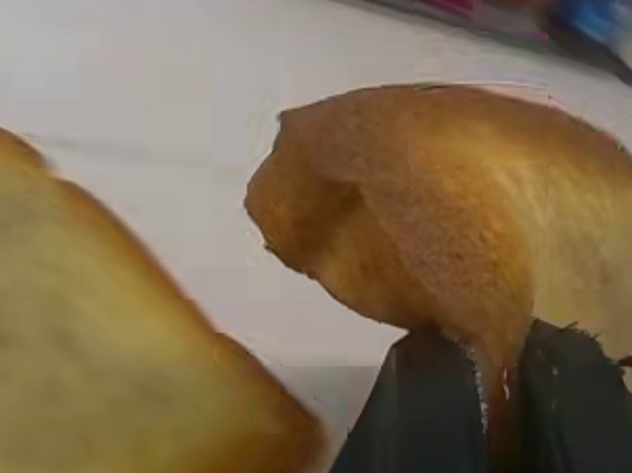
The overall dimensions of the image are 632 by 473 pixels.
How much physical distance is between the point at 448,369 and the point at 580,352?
0.044ft

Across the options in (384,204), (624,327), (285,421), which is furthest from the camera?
(285,421)

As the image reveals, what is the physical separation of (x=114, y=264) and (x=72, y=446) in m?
0.058

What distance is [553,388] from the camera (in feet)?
0.242

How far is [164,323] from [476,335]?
139 mm

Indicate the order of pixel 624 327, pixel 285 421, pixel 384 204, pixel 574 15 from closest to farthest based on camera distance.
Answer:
pixel 384 204 < pixel 624 327 < pixel 285 421 < pixel 574 15

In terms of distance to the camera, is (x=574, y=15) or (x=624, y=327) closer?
(x=624, y=327)

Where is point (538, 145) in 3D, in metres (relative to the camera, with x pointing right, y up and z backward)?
(0.036, 0.015, -0.132)

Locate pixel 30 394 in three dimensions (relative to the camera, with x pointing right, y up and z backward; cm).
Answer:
(-6.0, -3.4, -18.2)

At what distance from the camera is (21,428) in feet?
0.573

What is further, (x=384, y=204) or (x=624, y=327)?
(x=624, y=327)

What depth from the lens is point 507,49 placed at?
1.656ft

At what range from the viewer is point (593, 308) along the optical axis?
121 mm

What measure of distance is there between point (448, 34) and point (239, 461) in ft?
1.138

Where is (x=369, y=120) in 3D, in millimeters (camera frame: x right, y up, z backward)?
(7, 15, -107)

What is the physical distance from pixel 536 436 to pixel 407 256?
0.026 metres

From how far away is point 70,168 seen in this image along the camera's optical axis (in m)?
0.268

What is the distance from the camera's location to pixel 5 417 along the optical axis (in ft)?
0.574

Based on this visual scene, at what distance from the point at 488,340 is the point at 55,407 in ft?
0.407

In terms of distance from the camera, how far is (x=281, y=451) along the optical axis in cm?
20.1

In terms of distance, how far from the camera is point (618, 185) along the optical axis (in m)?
0.150

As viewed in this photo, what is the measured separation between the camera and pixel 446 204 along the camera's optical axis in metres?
0.096
